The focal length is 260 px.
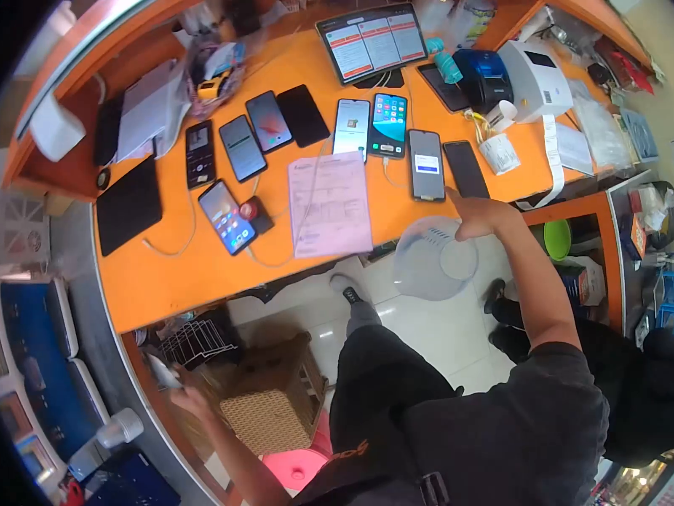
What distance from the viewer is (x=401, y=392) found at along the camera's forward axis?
18.92 inches

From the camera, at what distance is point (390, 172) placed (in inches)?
20.66

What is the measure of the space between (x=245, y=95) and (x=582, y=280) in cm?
157.8

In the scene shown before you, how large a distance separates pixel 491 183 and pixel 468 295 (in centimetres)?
101.7

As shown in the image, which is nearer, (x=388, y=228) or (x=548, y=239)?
(x=388, y=228)

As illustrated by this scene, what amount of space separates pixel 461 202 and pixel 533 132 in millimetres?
494

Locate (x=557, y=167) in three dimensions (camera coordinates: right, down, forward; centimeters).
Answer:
(63.6, -25.9, 52.6)

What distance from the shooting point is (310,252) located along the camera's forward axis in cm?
52.3

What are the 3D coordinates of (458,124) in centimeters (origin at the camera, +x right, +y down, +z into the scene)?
(29.0, -32.0, 53.2)

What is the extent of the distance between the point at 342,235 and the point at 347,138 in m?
0.211

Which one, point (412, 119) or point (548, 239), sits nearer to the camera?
point (412, 119)

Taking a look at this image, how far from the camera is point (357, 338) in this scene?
756 millimetres

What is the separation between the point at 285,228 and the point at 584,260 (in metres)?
1.397

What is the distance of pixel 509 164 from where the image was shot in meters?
0.477

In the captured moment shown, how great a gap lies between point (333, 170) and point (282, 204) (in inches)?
4.91

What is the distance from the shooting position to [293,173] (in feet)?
1.710

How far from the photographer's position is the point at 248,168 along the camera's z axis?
1.708ft

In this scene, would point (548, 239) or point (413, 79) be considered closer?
point (413, 79)

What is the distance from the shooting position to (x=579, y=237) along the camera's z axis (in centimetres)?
97.0

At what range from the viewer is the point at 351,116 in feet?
1.715

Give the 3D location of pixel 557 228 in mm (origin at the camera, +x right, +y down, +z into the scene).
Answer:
(1138, -133, 988)
